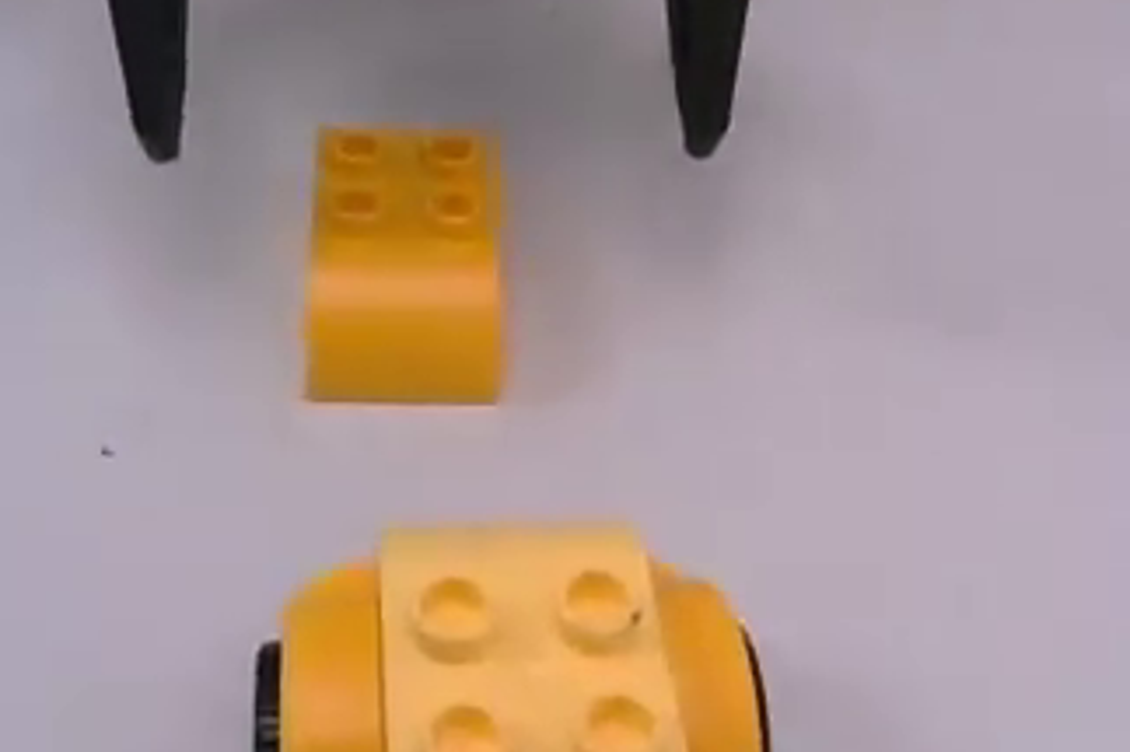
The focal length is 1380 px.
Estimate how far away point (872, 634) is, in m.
0.20
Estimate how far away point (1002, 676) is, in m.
0.20
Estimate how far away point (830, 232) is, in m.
0.28
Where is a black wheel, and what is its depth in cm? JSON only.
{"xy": [274, 652], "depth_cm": 16.2}
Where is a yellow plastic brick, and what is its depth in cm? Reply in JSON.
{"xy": [404, 239], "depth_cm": 22.8}
